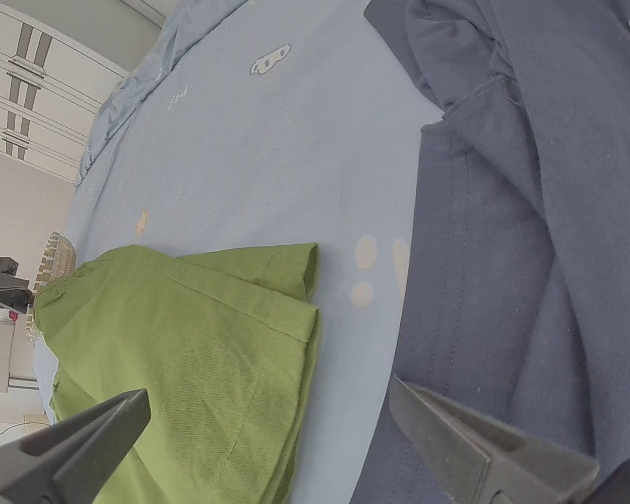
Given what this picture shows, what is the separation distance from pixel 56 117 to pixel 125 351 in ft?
6.468

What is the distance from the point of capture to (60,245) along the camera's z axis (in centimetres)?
39.2

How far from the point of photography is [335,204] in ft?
0.454

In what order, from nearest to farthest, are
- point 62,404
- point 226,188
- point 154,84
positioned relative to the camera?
1. point 226,188
2. point 62,404
3. point 154,84

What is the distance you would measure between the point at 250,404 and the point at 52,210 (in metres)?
3.023

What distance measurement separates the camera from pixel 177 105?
1.152 feet

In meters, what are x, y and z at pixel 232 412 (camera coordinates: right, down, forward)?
(-0.033, 0.069, 0.097)

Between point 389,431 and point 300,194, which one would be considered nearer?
point 389,431

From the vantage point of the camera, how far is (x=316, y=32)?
206 mm

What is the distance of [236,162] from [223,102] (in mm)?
113

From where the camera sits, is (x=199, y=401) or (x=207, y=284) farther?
(x=207, y=284)

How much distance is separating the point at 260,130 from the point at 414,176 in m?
0.133

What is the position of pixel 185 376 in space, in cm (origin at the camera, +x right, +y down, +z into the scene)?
(-6.4, 6.3, 11.2)

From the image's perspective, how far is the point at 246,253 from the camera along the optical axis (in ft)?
0.456

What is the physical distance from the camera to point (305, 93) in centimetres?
18.3

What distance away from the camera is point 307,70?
0.192m

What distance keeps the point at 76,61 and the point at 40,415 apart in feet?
11.303

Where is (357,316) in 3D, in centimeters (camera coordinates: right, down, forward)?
(1.9, 2.8, 11.4)

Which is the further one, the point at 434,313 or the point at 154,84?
the point at 154,84

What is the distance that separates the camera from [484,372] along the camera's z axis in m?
0.080

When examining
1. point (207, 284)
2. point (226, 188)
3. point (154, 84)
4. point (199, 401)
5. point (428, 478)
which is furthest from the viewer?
point (154, 84)

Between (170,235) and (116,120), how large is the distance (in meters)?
0.785

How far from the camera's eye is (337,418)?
10.2 cm
